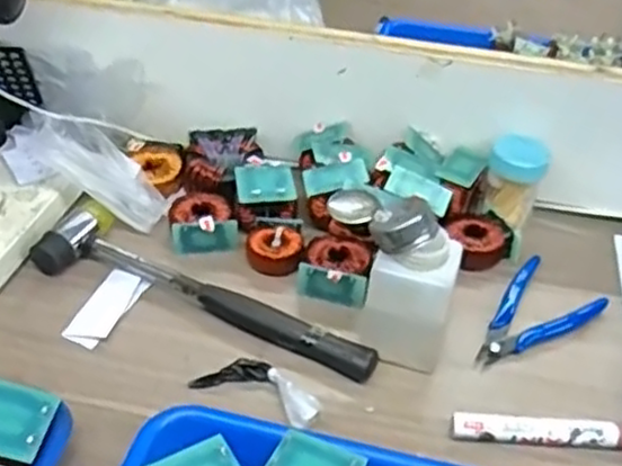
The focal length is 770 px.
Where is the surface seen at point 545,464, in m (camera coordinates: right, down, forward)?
(0.144, 0.142, 0.472)

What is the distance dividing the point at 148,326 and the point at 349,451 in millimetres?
194

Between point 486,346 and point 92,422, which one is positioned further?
point 486,346

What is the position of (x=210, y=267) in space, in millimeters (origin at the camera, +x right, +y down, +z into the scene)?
(-79, 27, 602)

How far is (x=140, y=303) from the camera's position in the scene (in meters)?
0.561

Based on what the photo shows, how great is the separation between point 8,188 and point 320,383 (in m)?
0.305

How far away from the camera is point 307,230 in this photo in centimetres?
63.0

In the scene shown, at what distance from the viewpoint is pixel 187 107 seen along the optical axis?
2.264 feet

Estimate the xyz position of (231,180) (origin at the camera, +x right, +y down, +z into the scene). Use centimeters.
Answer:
(-6.5, -4.3, 62.9)

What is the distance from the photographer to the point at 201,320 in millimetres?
556

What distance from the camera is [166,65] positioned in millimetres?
675

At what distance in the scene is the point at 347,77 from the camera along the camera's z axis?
650 millimetres

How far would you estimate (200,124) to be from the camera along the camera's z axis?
0.694m

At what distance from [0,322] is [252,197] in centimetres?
20.6

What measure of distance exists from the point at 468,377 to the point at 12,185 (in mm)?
389

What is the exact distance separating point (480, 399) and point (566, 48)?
0.512m

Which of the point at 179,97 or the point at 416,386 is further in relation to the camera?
the point at 179,97

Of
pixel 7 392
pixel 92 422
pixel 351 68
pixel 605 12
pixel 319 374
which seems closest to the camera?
pixel 7 392

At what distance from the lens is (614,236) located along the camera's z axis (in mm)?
656

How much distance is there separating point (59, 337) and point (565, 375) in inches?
13.93

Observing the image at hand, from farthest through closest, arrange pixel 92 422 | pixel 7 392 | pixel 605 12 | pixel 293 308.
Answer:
pixel 605 12, pixel 293 308, pixel 92 422, pixel 7 392

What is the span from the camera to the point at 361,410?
0.502m

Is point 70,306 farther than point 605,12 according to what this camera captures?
No
